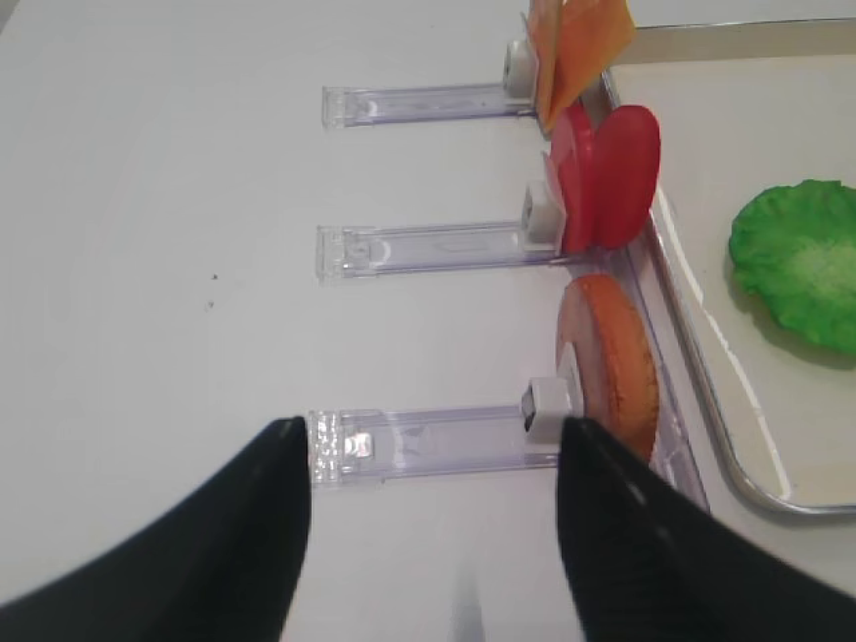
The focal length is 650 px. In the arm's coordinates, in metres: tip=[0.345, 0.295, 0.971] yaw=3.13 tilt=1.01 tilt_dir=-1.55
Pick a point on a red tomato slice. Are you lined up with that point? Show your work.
Red tomato slice: at (629, 134)
Where the gripper would land if it went straight down: (457, 630)
Error right in the picture ~ 0.095 m
Error up in the picture ~ 0.204 m
Picture right, in the arm's axes = (cos(yaw), sin(yaw)) = (cos(3.13), sin(3.13)) = (-1.000, 0.012)
Picture up, in the arm's axes = (-sin(yaw), cos(yaw)) = (-0.012, -1.000)
Move = error right * picture right + error up * picture up = 0.095 * (-1.000, 0.012) + 0.204 * (-0.012, -1.000) = (-0.097, -0.203) m
Target = tip + move = (0.345, 0.295) + (-0.097, -0.203) = (0.248, 0.092) m
Distance to move = sqrt((-0.097)**2 + (-0.203)**2) = 0.225 m
Lined up (within 0.02 m)? 0.225 >= 0.02, so no
